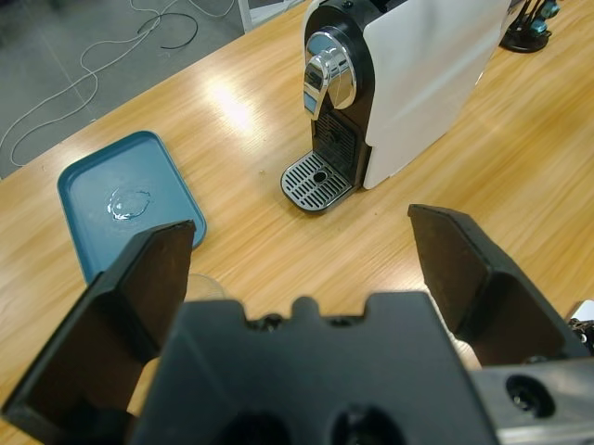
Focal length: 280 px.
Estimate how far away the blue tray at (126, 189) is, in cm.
39.9
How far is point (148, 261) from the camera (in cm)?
8.6
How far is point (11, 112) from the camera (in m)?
1.603
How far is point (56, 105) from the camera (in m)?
1.589
